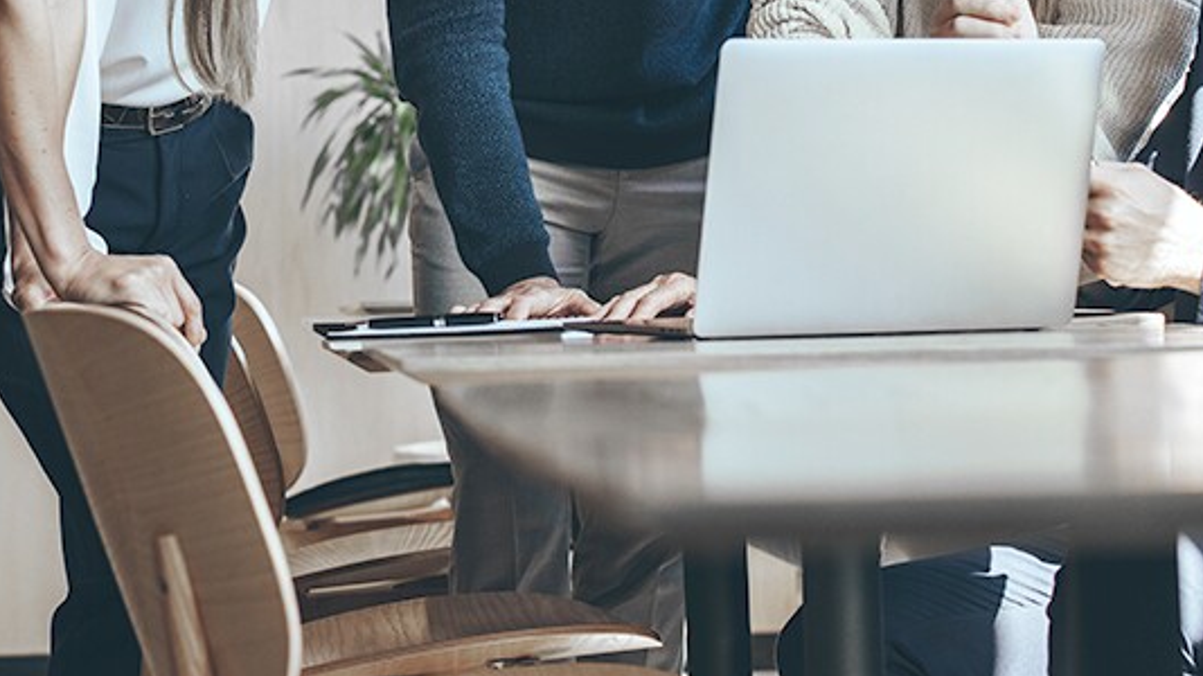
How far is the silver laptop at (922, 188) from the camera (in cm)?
190.6
